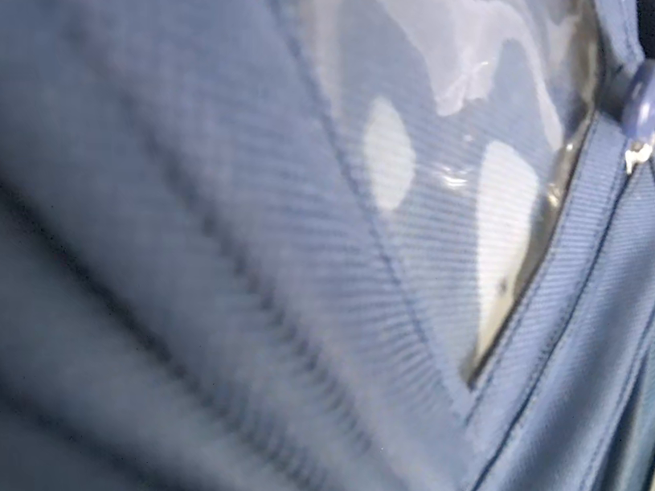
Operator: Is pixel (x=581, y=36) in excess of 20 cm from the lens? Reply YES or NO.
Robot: NO
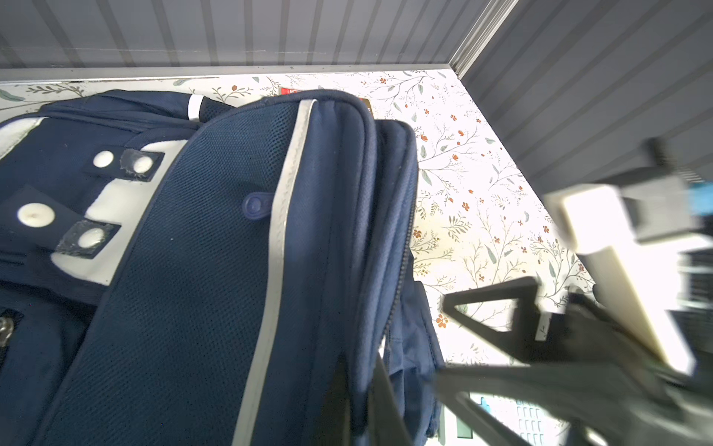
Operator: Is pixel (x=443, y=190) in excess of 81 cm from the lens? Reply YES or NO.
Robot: NO
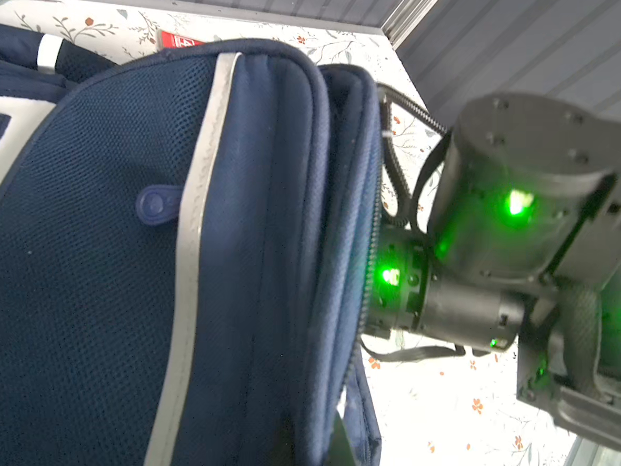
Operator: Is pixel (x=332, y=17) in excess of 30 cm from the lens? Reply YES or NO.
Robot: YES
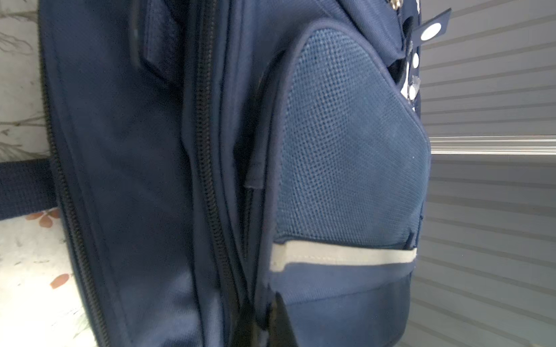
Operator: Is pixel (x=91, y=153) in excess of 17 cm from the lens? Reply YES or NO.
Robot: NO
